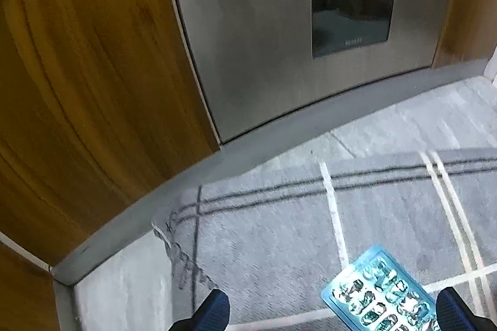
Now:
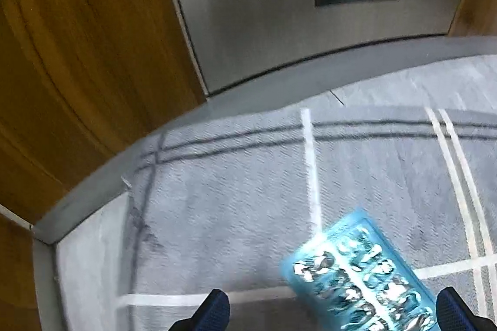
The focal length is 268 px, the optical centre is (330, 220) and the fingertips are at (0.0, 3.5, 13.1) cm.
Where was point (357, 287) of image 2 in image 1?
[382, 303]
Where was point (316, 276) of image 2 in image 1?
[349, 298]
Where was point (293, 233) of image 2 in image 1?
[328, 267]
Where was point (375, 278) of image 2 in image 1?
[394, 295]
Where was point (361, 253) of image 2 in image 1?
[382, 277]
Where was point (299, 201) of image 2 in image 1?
[329, 241]
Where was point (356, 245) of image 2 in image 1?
[377, 272]
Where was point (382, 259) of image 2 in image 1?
[398, 280]
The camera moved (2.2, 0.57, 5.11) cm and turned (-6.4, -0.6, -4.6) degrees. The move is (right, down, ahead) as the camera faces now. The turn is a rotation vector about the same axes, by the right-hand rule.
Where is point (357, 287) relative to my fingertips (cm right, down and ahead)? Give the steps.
Same point in image 1: (382, 303)
Lens distortion: too large to triangulate
Depth by eye ≈ 15.9 cm
Right of the camera ≈ 1.7 cm
Down from the camera ≈ 4.1 cm
From the fingertips = (right, down, depth) - fingertips = (1.7, 4.1, 15.9) - (0.0, 3.5, 13.1) = (1.7, 0.6, 2.8) cm
Between the fingers? no
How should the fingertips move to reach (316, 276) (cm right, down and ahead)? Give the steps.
Same point in image 1: (349, 298)
Lens distortion: small
Corrected for the turn = (349, 298) rotated by (6.4, 0.6, 4.6) degrees = (346, 268)
Shift in x = 346 - 316 = 30 px
Pixels from centre = 346 - 330 = 16 px
Depth = (focal length · move right - pixels from centre · move ahead) / shift = (268 · 2.2 - 16 · 5.11) / 30 = (589.6 - 81.76) / 30 = 507.84 / 30 = 16.9 cm
Right of the camera = (x - centre x) · depth / focal length = (316 - 330) · 16.9 / 268 = -0.9 cm
Down from the camera = (y - centre y) · depth / focal length = (276 - 220) · 16.9 / 268 = 3.5 cm
From the fingertips = (right, down, depth) - fingertips = (-0.9, 3.5, 16.9) - (0.0, 3.5, 13.1) = (-0.9, 0.0, 3.8) cm
Between the fingers? no
